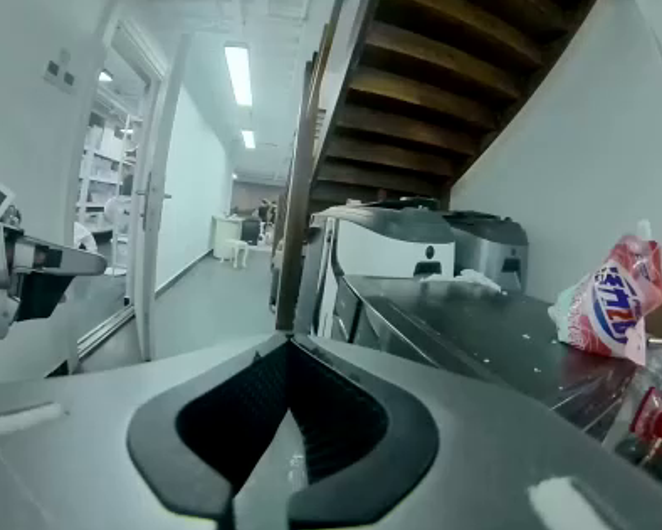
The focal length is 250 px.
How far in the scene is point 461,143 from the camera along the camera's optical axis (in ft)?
5.634

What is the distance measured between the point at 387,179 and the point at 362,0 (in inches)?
55.12

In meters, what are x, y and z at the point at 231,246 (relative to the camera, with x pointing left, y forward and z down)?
(1.712, 4.163, -0.284)

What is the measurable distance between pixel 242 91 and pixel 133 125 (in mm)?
1505

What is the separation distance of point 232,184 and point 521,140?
4094mm

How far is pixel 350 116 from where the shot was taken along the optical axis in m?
1.461

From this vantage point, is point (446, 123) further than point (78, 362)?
Yes

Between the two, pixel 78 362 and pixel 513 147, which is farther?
pixel 513 147

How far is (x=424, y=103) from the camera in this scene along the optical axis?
1342 mm

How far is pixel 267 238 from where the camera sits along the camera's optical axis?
4.450 meters

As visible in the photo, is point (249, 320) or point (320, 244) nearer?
point (320, 244)

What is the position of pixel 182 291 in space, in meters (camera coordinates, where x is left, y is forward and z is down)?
(1.651, 2.604, 0.356)

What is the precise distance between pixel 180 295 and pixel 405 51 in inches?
114.10

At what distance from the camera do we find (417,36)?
1.008 meters

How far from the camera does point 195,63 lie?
185.2 cm

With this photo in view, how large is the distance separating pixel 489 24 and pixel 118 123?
12.726ft

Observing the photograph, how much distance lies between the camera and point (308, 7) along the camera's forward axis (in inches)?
43.61

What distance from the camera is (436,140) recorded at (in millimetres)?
1660

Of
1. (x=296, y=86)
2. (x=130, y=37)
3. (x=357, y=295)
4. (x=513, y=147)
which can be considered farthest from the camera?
(x=296, y=86)

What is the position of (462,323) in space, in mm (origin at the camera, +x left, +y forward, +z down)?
(-251, 477, 117)

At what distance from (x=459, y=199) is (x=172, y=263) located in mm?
2984

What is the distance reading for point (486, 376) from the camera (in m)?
0.302

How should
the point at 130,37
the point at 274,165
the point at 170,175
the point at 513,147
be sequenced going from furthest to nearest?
the point at 274,165 > the point at 170,175 > the point at 513,147 > the point at 130,37
